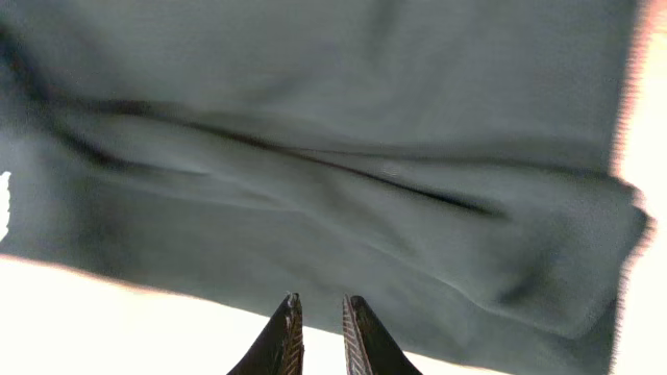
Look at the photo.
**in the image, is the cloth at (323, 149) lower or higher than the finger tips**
Higher.

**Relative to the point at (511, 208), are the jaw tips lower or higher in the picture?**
Lower.

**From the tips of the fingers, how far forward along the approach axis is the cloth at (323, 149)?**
About 110 mm.

